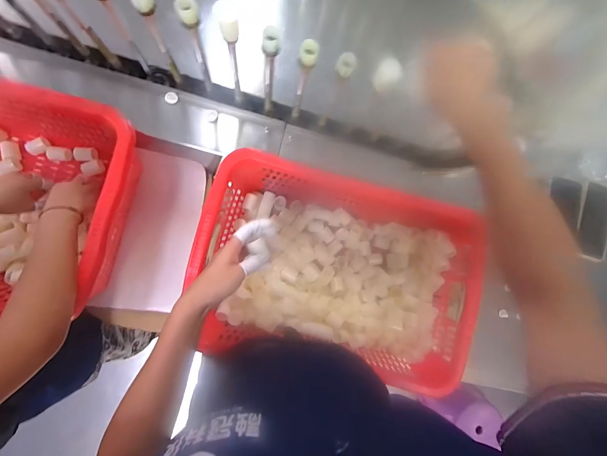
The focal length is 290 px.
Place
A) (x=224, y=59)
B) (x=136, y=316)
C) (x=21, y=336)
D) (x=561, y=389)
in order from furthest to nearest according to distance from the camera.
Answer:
(x=224, y=59) > (x=136, y=316) > (x=21, y=336) > (x=561, y=389)

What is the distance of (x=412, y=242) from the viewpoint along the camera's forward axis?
68.2 centimetres

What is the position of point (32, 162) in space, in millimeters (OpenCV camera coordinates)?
(-578, -140, 646)

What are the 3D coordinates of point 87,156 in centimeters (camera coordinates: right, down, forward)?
(-45.4, -14.9, 63.2)

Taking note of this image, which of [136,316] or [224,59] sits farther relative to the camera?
[224,59]

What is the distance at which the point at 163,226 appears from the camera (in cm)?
67.6

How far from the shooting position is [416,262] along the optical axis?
668 mm

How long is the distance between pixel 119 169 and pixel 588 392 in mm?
632

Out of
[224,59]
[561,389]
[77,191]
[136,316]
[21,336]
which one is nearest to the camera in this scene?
[561,389]

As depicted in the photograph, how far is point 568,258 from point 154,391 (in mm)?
478

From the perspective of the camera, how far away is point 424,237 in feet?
2.207

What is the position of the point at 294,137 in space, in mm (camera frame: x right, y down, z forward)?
(-15, -168, 552)

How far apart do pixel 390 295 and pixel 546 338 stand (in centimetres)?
39.9

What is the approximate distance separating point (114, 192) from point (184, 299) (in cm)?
23.6

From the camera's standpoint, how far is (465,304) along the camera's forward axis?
1.849ft

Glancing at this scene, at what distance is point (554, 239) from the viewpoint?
10.49 inches

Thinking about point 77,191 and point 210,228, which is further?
point 77,191

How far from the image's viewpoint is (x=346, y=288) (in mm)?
666

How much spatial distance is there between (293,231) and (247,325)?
0.736ft

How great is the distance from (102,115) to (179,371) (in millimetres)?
422

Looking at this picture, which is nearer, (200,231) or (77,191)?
(200,231)

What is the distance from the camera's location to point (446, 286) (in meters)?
0.620

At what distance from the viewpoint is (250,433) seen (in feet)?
0.729
